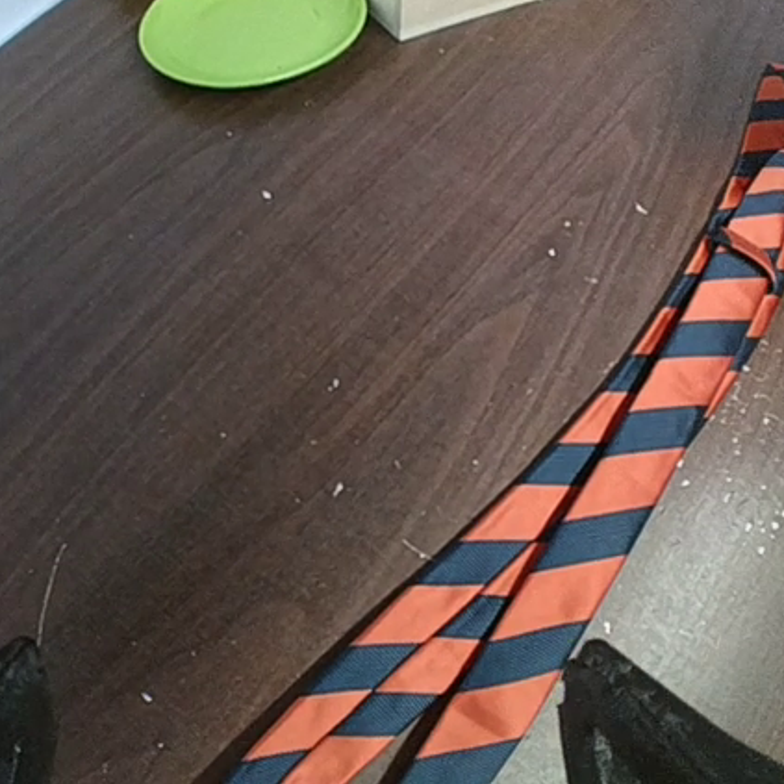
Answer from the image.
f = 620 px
Q: If the robot moves its gripper to the right, does the gripper move toward the fabric seen at <473, 640>? Write 1 for yes and 0 for no.
A: 1
Q: Horizontally in the photo, is the path from the green plate seen at <251, 19> to the fabric seen at <473, 640> to the right or to the left?
A: right
Q: Taking the green plate seen at <251, 19> as the starting point, is the fabric seen at <473, 640> up or down in the frame?
A: down
Q: Destination is the fabric seen at <473, 640>. Moving the green plate seen at <251, 19> there: closer to the camera or farther from the camera?
A: closer
